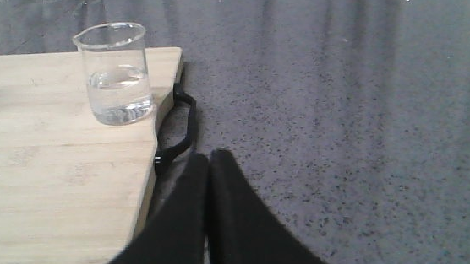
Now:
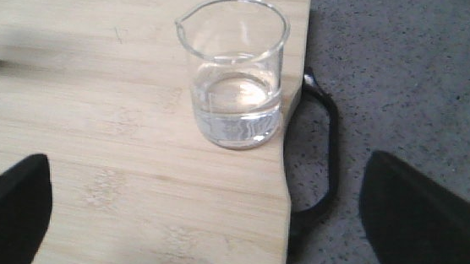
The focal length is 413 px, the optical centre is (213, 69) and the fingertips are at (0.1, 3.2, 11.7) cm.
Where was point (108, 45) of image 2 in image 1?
[26, 88]
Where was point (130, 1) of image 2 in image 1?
[45, 64]
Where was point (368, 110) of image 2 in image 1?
[220, 105]
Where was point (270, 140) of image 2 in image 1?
[146, 117]
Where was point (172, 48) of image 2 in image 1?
[78, 84]
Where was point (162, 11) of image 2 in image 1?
[71, 67]
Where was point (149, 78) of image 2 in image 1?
[58, 100]
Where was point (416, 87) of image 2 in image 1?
[253, 91]
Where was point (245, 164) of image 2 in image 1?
[127, 130]
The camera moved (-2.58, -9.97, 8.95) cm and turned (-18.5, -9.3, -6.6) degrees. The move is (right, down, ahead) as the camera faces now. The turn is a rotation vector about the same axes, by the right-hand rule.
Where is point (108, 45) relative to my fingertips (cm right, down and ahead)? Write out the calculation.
Same point in image 1: (26, 88)
Lens distortion: small
Corrected for the turn = (26, 88) rotated by (18.5, 9.3, 6.6) degrees = (103, -64)
Parallax in y = -64 - 45 = -109 px
Pixels from centre = -64 - 69 = -133 px
Depth = (focal length × move down - pixels from centre × move ahead) / parallax = (413 × (-9.97) - (-133) × 8.95) / (-109) = (-4117.61 - (-1190.35)) / (-109) = -2927.26 / (-109) = 26.9 cm
Right of the camera = (x - centre x) × depth / focal length = (108 - 213) × 26.9 / 413 = -6.8 cm
Down from the camera = (y - centre y) × depth / focal length = (45 - 69) × 26.9 / 413 = -1.6 cm
Offset = (right, down, depth) - fingertips = (-6.8, -1.6, 26.9) - (0.1, 3.2, 11.7) = (-6.9, -4.8, 15.2) cm
Between the fingers? no
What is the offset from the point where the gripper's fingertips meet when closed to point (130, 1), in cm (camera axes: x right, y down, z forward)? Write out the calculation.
Same point in image 1: (45, 64)
Lens distortion: small
Corrected for the turn = (45, 64) rotated by (18.5, 9.3, 6.6) degrees = (121, -87)
Parallax in y = -87 - 1 = -88 px
Pixels from centre = -87 - 69 = -156 px
Depth = (focal length × move down - pixels from centre × move ahead) / parallax = (413 × (-9.97) - (-156) × 8.95) / (-88) = (-4117.61 - (-1396.2)) / (-88) = -2721.41 / (-88) = 30.9 cm
Right of the camera = (x - centre x) × depth / focal length = (130 - 213) × 30.9 / 413 = -6.2 cm
Down from the camera = (y - centre y) × depth / focal length = (1 - 69) × 30.9 / 413 = -5.1 cm
Offset = (right, down, depth) - fingertips = (-6.2, -5.1, 30.9) - (0.1, 3.2, 11.7) = (-6.3, -8.3, 19.2) cm
Between the fingers? no
